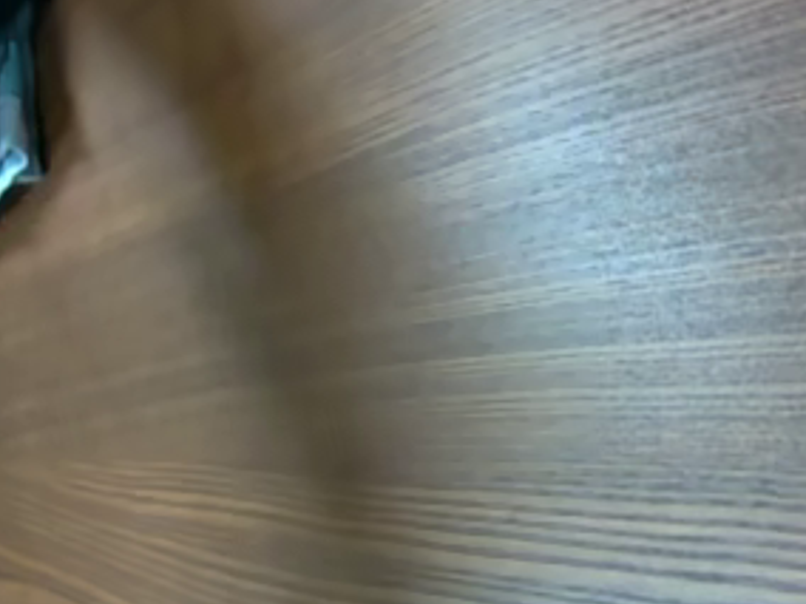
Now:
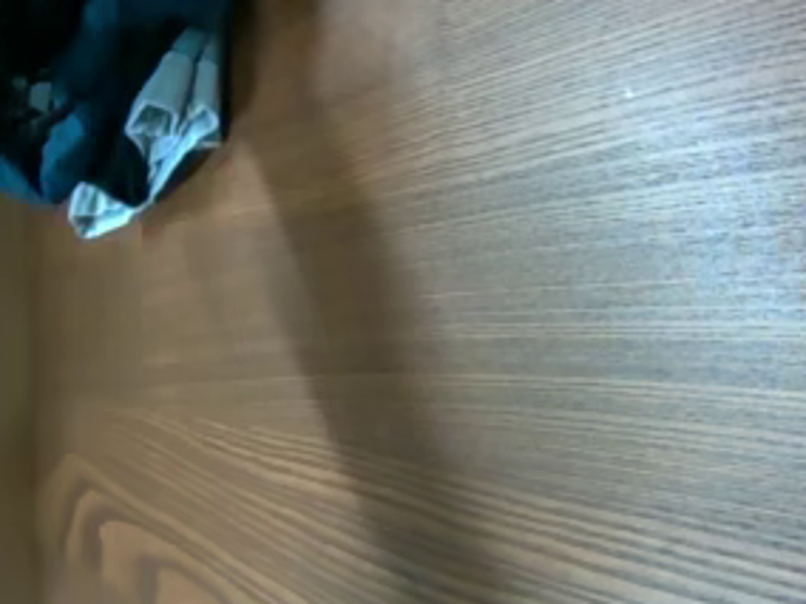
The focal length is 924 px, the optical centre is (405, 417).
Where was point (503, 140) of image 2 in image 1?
[329, 132]
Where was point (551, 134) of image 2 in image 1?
[374, 121]
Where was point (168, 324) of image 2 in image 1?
[24, 365]
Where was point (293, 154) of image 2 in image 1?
[126, 172]
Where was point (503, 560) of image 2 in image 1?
[395, 559]
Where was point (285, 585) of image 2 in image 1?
out of view
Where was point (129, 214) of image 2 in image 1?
out of view
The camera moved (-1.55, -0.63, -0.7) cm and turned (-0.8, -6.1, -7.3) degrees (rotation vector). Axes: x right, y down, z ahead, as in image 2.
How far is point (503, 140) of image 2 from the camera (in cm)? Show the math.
Same point in image 1: (329, 132)
Lens distortion: small
Corrected for the turn = (329, 132) rotated by (0.8, 6.1, 7.3) degrees = (465, 117)
Parallax in x = 465 - 503 = -38 px
Pixels from centre = 465 - 405 = 60 px
Depth = (focal length · move right - pixels from centre · move ahead) / parallax = (924 · (-1.55) - 60 · (-0.7)) / (-38) = (-1432.2 - (-42)) / (-38) = -1390.2 / (-38) = 36.6 cm
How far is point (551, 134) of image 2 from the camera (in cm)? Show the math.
Same point in image 1: (374, 121)
Lens distortion: small
Corrected for the turn = (374, 121) rotated by (0.8, 6.1, 7.3) degrees = (511, 110)
Parallax in x = 511 - 551 = -40 px
Pixels from centre = 511 - 405 = 106 px
Depth = (focal length · move right - pixels from centre · move ahead) / parallax = (924 · (-1.55) - 106 · (-0.7)) / (-40) = (-1432.2 - (-74.2)) / (-40) = -1358 / (-40) = 34.0 cm
